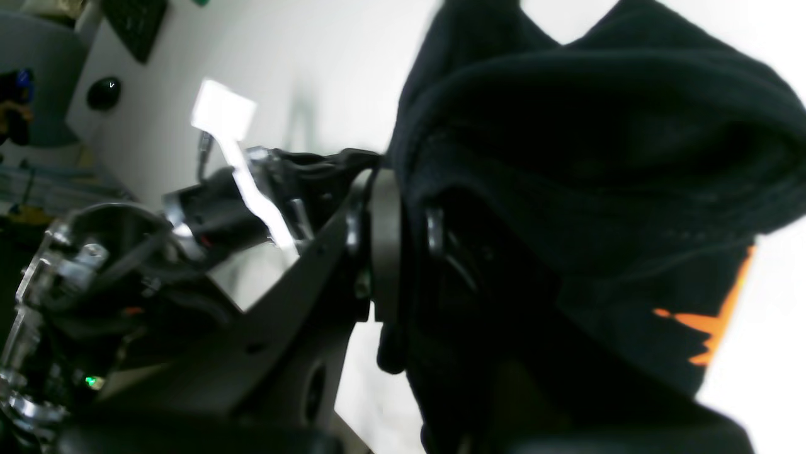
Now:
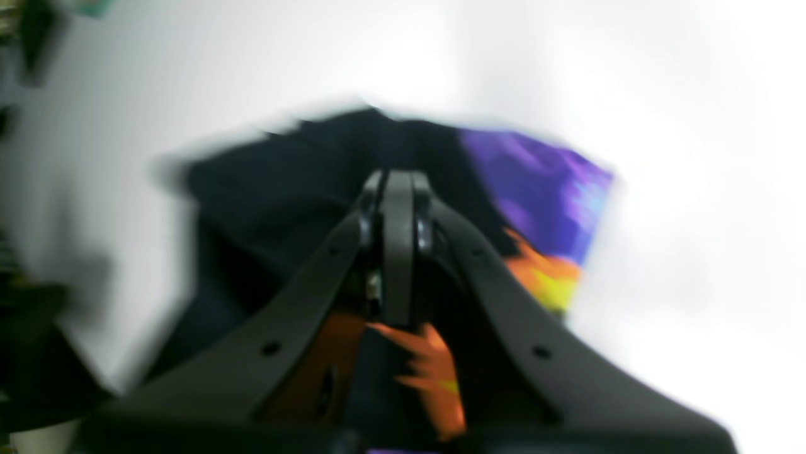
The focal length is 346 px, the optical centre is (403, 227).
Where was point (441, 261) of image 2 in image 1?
on the gripper
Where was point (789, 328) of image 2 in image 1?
out of view
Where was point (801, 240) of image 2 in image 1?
out of view
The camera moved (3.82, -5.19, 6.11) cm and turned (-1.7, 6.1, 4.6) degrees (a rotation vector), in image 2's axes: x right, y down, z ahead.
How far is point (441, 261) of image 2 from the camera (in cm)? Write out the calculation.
In image 1: it moves with the camera, so can't triangulate
Estimated depth ≈ 8.6 cm
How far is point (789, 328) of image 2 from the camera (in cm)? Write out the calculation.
In image 1: out of view, so can't triangulate
Estimated depth ≈ 12.2 cm
